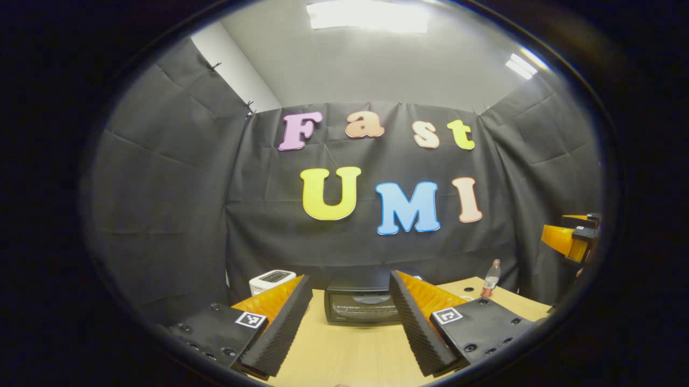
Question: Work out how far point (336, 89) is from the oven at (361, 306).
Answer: 107.3 in.

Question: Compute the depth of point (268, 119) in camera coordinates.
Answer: 45.7 in.

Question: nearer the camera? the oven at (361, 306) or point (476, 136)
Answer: The oven at (361, 306).

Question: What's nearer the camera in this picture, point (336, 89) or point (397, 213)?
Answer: Point (397, 213).

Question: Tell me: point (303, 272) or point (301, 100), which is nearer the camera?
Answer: Point (303, 272).

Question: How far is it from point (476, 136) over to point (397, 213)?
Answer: 41.8 in.

